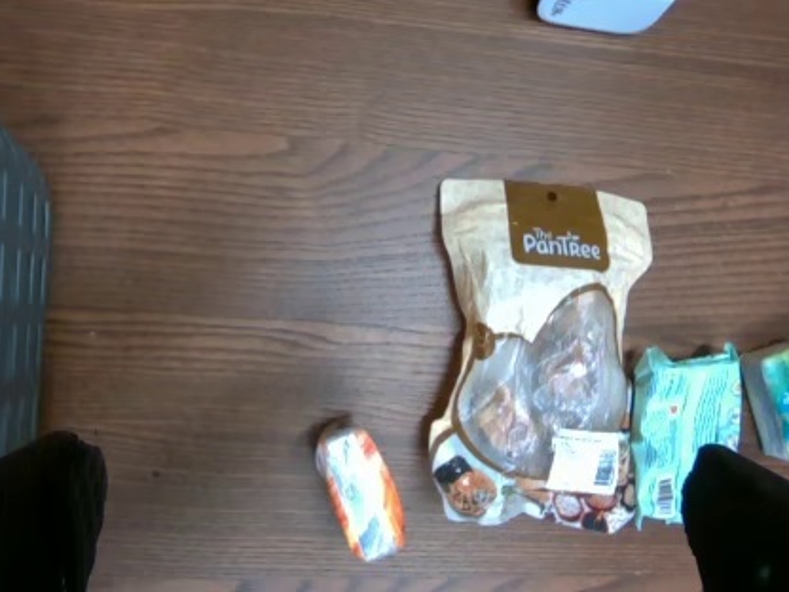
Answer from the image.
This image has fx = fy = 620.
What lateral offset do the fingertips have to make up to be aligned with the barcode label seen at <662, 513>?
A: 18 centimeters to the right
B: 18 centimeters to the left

A: 18 centimeters to the right

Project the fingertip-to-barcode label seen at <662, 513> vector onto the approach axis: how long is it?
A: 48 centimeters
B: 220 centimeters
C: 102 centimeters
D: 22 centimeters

D: 22 centimeters

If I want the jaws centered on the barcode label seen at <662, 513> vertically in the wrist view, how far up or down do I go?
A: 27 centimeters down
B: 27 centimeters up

A: 27 centimeters down

